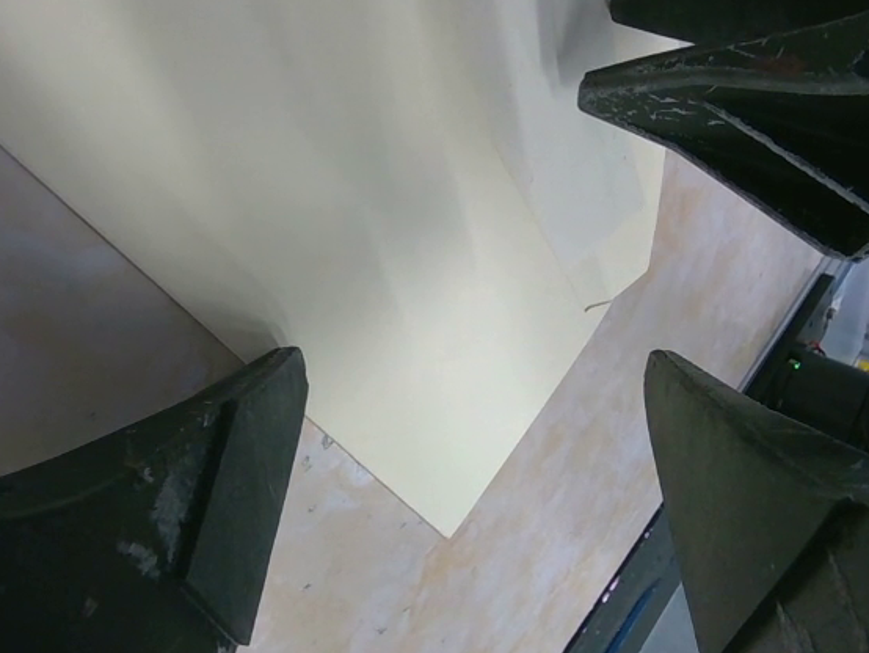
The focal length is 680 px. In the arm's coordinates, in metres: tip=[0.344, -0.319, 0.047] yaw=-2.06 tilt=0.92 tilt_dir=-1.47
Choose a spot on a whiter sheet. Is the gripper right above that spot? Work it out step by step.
Whiter sheet: pixel (273, 76)
Spot straight below the gripper: (370, 322)
Gap right in the image ≈ -0.023 m
Gap up in the image ≈ 0.062 m
Image right, in the arm's axes = (cos(yaw), sin(yaw)) = (cos(-2.06), sin(-2.06)) = (-0.470, -0.883)
Image up, in the arm's axes = (-sin(yaw), cos(yaw)) = (0.883, -0.470)
Move = gap right × image right + gap up × image up = -0.023 × (-0.470, -0.883) + 0.062 × (0.883, -0.470) = (0.066, -0.009) m
New position = tip + move = (0.344, -0.319) + (0.066, -0.009) = (0.410, -0.328) m
Length of the move = √(0.066² + (-0.009)²) = 0.067 m
Lined up (within 0.02 m)? 0.067 ≥ 0.02, so no
